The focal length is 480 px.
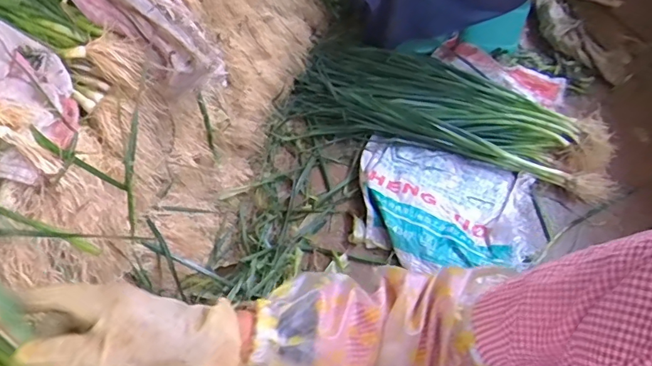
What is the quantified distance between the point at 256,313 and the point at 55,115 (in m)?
0.36

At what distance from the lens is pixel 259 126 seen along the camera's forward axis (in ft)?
3.86

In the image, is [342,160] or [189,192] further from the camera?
[342,160]

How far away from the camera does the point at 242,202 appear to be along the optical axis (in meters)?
1.13

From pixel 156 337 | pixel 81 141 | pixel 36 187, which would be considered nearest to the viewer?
pixel 156 337

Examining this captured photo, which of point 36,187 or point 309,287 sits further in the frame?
point 36,187

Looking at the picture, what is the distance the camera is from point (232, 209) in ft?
3.62

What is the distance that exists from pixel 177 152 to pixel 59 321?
0.60 metres

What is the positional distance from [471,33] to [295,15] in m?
0.58

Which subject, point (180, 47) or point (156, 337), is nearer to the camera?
point (156, 337)

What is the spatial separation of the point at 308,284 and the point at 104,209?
33.7cm

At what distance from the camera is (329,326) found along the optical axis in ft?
1.31

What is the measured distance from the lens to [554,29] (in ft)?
5.57

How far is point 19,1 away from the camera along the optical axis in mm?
665

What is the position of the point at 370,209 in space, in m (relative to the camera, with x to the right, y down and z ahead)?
(0.103, 0.061, 1.127)

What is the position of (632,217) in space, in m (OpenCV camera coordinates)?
(0.795, 0.090, 1.251)

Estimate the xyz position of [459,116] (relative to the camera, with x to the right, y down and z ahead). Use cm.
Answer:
(36.1, -18.0, 130.1)

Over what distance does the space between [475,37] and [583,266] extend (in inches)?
54.04

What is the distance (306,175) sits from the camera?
1205 millimetres

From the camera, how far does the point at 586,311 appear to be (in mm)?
293

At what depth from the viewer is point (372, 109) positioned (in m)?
1.29

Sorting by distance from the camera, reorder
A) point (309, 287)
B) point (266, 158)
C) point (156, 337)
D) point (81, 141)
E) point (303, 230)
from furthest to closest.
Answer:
point (266, 158), point (303, 230), point (81, 141), point (309, 287), point (156, 337)

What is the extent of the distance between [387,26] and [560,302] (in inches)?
53.31
